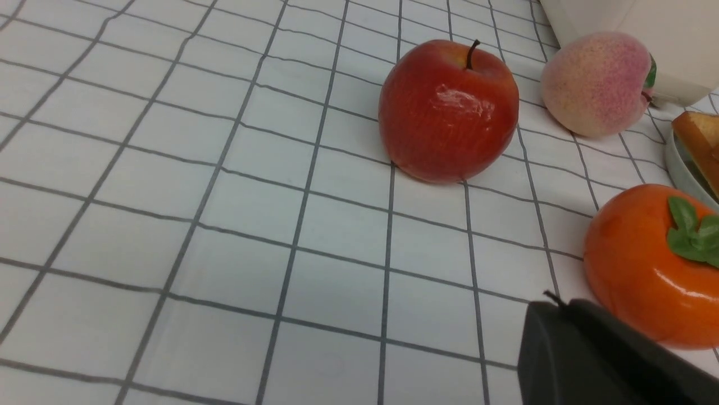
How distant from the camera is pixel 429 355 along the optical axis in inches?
9.03

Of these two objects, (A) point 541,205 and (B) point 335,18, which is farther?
(B) point 335,18

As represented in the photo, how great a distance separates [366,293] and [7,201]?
0.526 ft

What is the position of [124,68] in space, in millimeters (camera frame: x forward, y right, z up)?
(298, -139, 82)

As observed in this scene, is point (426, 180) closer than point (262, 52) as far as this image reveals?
Yes

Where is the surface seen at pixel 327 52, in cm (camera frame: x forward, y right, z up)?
(38.3, -2.7, 11.8)

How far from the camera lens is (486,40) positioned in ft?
1.584

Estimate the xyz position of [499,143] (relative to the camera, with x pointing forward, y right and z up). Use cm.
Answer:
(27.5, 7.4, 3.6)

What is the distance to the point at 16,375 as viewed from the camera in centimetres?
17.1

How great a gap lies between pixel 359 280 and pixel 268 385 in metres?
0.069

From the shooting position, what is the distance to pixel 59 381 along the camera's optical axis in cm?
17.4

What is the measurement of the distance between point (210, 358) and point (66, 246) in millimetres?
77

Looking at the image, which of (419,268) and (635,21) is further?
(635,21)

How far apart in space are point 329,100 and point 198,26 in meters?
0.107

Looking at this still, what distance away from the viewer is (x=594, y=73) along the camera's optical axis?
0.358 metres

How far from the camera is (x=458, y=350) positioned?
0.775 ft

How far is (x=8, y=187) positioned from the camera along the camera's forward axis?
219 mm

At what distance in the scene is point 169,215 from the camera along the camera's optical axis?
0.779ft

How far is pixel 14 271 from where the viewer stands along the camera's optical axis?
0.195 m

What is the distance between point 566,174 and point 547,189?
0.100 ft

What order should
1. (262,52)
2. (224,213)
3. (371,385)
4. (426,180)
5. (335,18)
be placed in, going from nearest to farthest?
(371,385), (224,213), (426,180), (262,52), (335,18)

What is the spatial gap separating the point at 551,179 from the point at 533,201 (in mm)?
35

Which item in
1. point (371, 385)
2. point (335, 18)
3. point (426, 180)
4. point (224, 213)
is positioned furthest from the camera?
point (335, 18)
